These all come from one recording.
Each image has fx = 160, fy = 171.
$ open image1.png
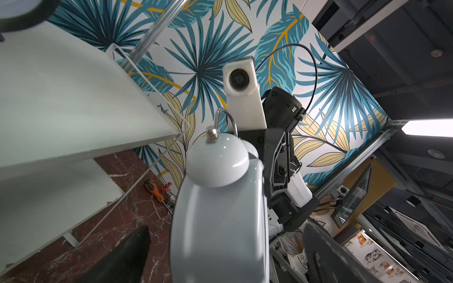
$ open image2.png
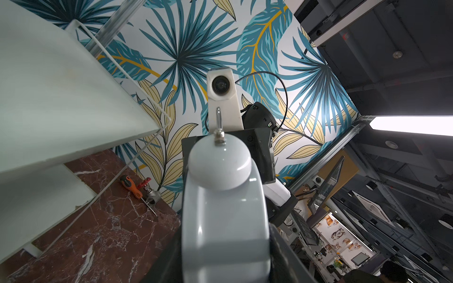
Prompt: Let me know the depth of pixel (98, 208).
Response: 458 millimeters

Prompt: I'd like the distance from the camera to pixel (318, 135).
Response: 767 millimeters

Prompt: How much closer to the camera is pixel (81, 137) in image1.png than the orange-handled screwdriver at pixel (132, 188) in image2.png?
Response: 469 millimeters

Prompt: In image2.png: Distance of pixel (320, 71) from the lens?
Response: 713 millimeters

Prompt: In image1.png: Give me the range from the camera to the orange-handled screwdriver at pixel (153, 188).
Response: 630 millimeters

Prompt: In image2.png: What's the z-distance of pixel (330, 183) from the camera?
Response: 676 millimeters

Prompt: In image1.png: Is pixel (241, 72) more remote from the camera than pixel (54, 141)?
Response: yes

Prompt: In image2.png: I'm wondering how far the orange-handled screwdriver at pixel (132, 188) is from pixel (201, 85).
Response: 472 millimeters

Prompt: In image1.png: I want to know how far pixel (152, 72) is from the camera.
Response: 750 millimeters

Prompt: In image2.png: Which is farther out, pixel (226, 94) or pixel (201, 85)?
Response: pixel (201, 85)

